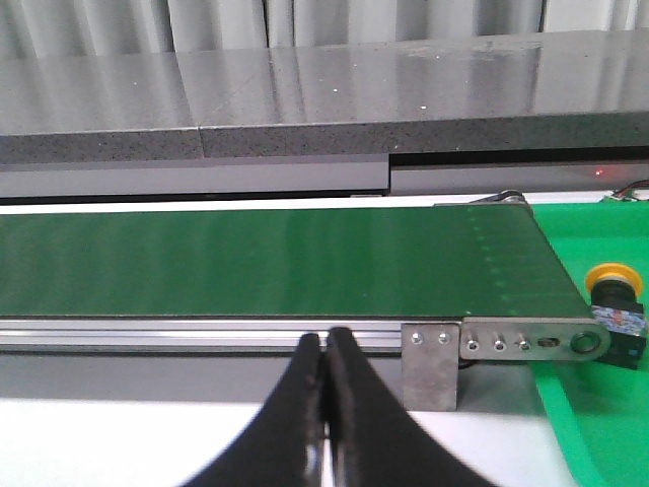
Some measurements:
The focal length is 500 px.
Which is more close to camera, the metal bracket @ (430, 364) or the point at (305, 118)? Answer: the metal bracket @ (430, 364)
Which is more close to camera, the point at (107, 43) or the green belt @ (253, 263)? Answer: the green belt @ (253, 263)
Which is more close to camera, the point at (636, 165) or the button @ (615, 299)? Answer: the button @ (615, 299)
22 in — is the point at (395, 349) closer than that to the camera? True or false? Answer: true
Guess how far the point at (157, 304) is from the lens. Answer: roughly 32 cm
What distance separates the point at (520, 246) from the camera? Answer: roughly 36 cm
